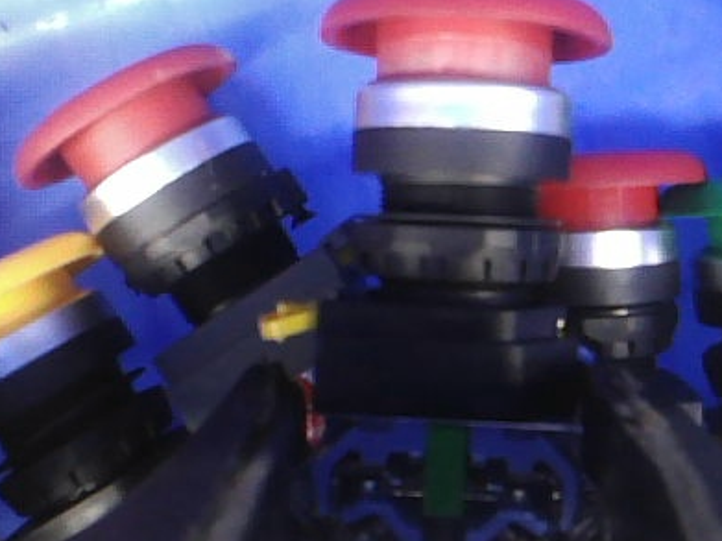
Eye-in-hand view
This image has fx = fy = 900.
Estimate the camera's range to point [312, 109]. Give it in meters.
0.165 m
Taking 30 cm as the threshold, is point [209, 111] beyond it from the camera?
Nope
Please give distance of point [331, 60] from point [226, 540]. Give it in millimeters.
103 mm
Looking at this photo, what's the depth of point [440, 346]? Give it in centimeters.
11.2 cm
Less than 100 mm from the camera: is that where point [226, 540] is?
Yep
